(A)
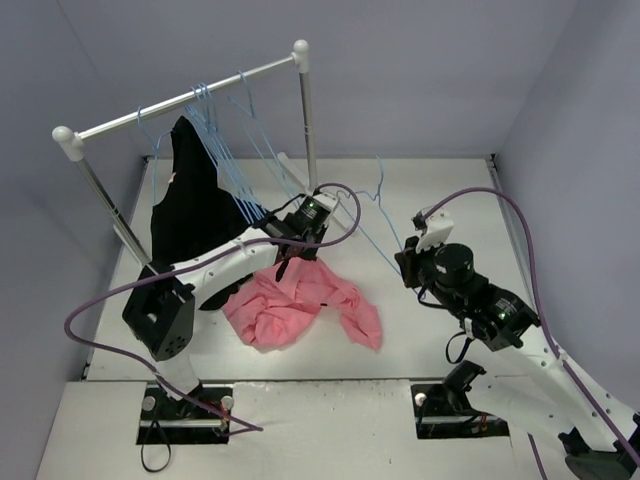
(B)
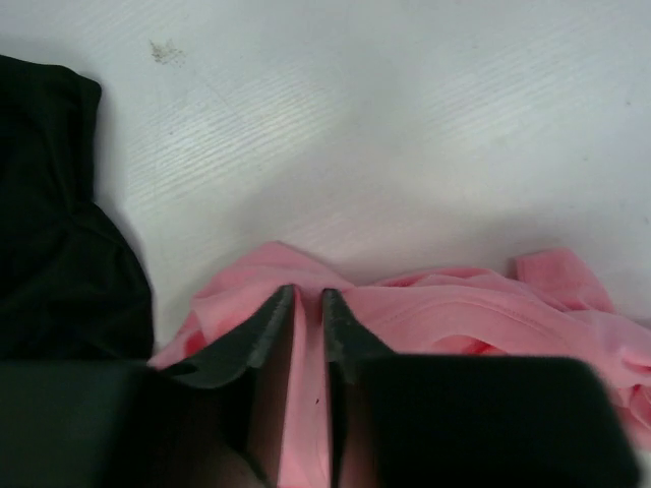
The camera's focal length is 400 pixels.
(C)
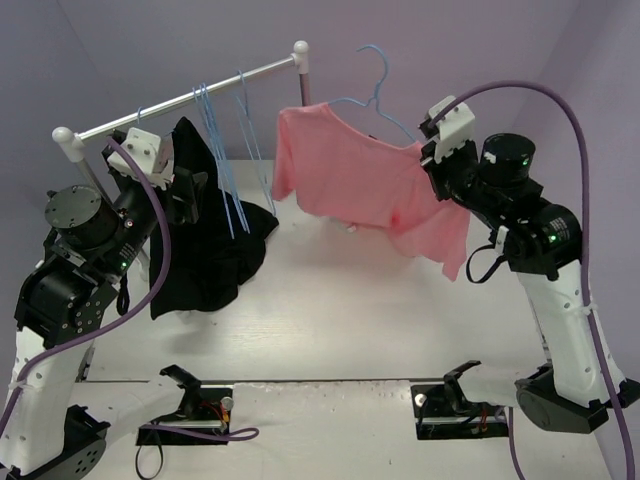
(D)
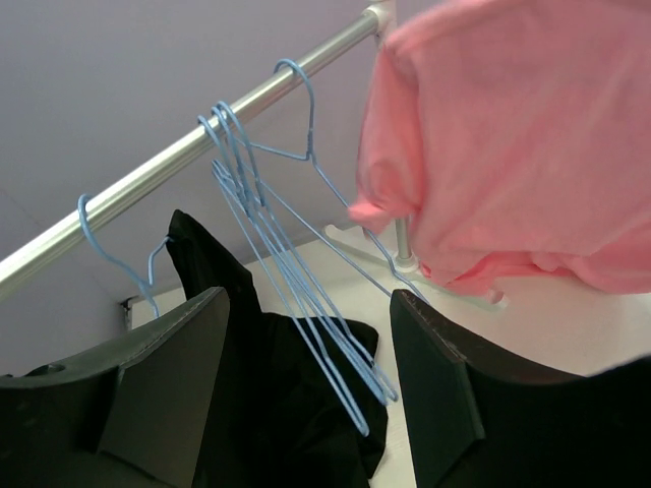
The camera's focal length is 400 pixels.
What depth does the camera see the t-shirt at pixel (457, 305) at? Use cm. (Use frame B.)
19.3

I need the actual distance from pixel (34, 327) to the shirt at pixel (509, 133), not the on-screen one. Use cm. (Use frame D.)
64.0

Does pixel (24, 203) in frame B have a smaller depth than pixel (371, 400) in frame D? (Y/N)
Y

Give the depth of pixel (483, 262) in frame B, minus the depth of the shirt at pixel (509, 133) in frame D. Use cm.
-10.0

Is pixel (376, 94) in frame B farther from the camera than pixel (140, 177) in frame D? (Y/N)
N

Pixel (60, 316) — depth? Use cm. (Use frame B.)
26.5

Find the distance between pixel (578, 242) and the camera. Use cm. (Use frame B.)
23.7

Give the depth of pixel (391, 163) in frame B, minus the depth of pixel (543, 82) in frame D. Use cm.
-7.1

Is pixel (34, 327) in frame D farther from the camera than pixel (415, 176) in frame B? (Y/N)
Y

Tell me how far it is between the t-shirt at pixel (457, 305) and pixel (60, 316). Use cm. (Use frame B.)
25.4

